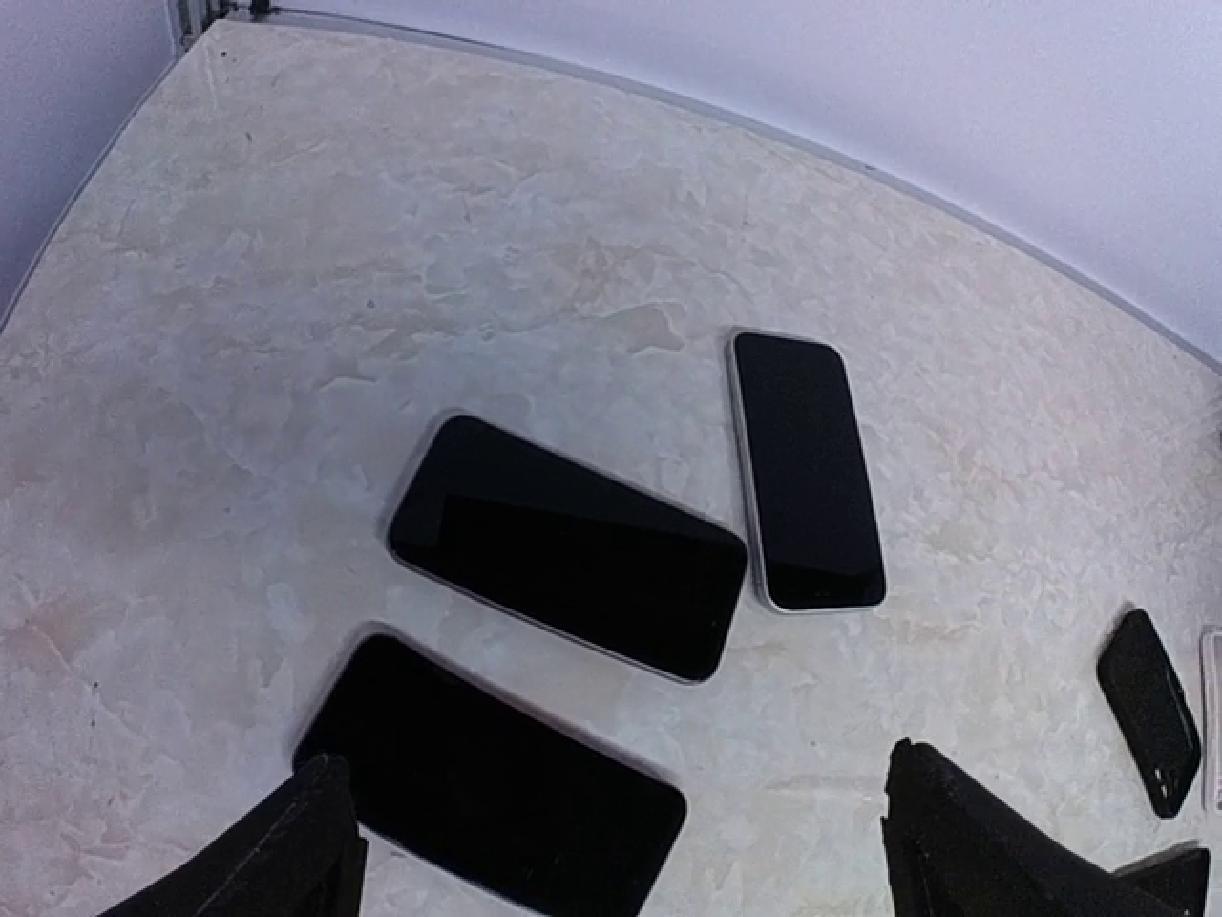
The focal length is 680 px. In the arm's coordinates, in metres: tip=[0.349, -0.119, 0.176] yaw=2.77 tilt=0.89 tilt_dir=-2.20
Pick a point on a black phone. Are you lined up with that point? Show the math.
Black phone: pixel (472, 784)
Where the gripper would land if lowered straight down: (495, 755)
Offset right in the image ~ -0.008 m
Offset up in the image ~ -0.012 m
Image right, in the arm's axes = (cos(yaw), sin(yaw)) = (cos(2.77), sin(2.77)) = (-0.932, 0.363)
Image up, in the arm's axes = (-sin(yaw), cos(yaw)) = (-0.363, -0.932)
Move = offset right * image right + offset up * image up = -0.008 * (-0.932, 0.363) + (-0.012) * (-0.363, -0.932) = (0.012, 0.008) m
Goal = tip + move = (0.349, -0.119) + (0.012, 0.008) = (0.361, -0.111) m
Distance to move = sqrt(0.012**2 + 0.008**2) = 0.014 m
Lined up (within 0.02 m)? 0.014 < 0.02, so yes
